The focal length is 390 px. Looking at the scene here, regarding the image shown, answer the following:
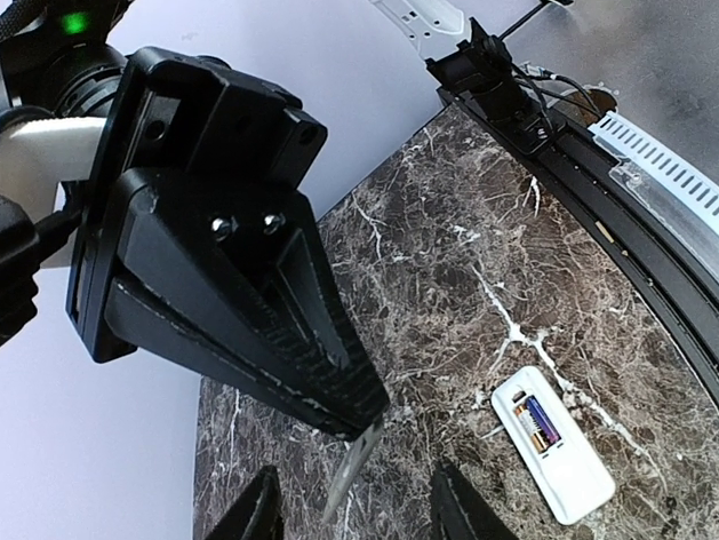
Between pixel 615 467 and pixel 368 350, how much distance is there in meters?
0.303

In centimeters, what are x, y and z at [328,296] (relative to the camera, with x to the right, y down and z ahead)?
(-0.9, 0.8, 11.1)

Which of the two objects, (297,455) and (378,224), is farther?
(378,224)

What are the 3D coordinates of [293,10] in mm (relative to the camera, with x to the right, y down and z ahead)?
(-105, -420, 535)

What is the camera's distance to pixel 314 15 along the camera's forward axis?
54.7 centimetres

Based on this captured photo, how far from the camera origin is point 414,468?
33.6 centimetres

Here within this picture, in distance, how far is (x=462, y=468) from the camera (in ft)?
1.001

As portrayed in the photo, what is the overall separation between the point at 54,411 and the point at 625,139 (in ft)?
2.920

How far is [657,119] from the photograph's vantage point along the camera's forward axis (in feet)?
1.022

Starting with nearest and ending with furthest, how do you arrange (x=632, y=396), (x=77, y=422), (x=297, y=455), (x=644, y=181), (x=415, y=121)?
(x=632, y=396), (x=644, y=181), (x=297, y=455), (x=77, y=422), (x=415, y=121)

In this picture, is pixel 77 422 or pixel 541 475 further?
pixel 77 422

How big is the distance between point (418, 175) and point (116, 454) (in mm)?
683

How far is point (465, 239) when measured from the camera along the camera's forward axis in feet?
1.446

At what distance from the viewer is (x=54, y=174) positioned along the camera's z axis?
0.080 metres

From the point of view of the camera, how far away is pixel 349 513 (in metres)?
0.355

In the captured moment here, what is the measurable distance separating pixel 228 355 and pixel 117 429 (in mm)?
671

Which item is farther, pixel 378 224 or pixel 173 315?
pixel 378 224

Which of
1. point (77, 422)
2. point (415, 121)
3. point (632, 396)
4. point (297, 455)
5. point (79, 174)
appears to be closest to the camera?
point (79, 174)

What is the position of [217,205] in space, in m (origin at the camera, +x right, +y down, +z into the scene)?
(-0.036, -0.017, 0.096)

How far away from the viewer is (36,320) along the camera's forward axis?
0.548 m

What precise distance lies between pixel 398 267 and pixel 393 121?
33.4 centimetres

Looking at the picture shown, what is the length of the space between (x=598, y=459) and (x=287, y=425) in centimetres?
38.8

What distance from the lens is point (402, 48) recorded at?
606mm
